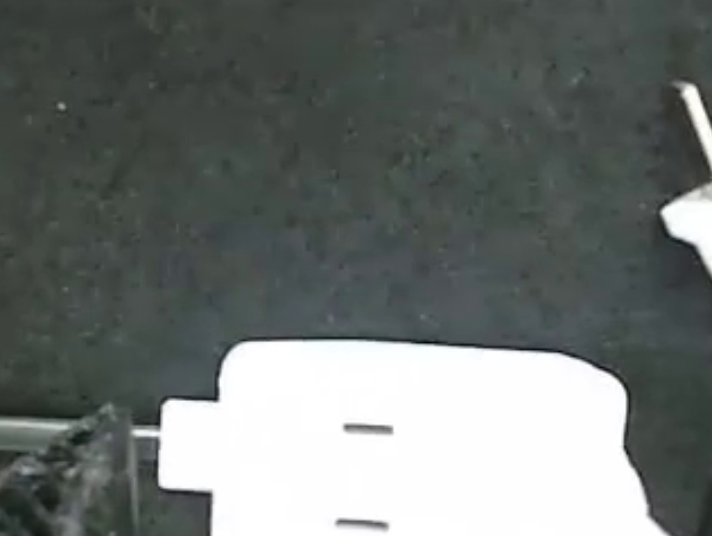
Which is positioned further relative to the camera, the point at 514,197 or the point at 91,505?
the point at 514,197

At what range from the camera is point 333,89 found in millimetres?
133

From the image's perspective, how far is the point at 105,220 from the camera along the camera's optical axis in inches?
5.21

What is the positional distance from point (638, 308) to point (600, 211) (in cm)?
1.5

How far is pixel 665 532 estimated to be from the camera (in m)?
0.15

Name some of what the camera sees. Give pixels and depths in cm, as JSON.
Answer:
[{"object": "socket", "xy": [412, 467], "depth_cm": 12.8}]

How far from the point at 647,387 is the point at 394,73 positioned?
55mm

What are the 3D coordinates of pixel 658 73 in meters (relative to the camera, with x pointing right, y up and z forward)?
(0.038, 0.024, 0.138)

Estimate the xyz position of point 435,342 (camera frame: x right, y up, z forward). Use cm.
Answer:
(1.1, -1.0, 14.2)

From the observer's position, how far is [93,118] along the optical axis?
13.0 cm

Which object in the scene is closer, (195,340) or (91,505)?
(91,505)

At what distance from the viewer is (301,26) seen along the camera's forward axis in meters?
0.13

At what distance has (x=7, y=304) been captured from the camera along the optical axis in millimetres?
133

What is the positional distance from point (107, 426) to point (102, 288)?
0.070 feet

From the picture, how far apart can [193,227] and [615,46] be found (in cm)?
5.8

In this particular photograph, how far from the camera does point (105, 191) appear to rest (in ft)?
0.43

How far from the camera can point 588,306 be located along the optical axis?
14.3 centimetres
